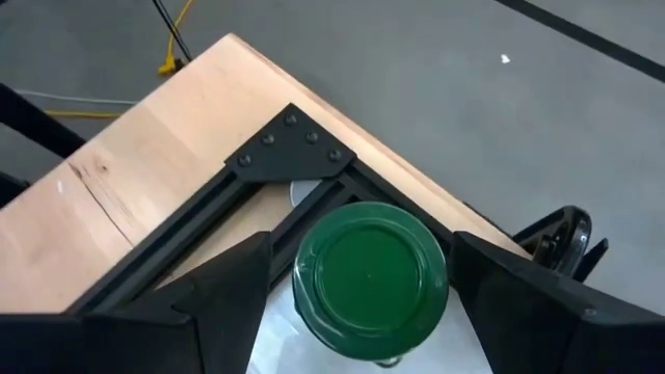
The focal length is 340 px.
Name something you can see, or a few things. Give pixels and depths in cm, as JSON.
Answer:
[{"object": "green-lidded jar", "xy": [371, 272], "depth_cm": 9.7}]

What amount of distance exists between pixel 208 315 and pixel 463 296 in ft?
0.229

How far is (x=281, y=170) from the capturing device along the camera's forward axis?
219 millimetres

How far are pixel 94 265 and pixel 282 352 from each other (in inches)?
5.38

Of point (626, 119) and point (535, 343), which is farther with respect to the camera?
point (626, 119)

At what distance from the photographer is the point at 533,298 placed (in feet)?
0.226

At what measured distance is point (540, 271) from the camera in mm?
77

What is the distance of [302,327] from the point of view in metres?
0.200

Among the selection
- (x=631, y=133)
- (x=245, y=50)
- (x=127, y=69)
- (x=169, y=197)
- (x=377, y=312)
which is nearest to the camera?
(x=377, y=312)

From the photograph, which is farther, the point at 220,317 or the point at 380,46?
the point at 380,46

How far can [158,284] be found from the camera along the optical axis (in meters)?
0.209

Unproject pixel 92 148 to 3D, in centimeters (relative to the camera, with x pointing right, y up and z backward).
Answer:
(-19.2, 3.4, -26.5)

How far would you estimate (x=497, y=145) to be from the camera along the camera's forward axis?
102.8 cm

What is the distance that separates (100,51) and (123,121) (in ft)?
3.985

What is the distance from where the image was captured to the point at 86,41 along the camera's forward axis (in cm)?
121.7

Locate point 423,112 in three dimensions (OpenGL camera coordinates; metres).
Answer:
(0.289, 0.254, -1.099)

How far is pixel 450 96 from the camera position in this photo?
111.2cm

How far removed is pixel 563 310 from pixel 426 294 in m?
0.037
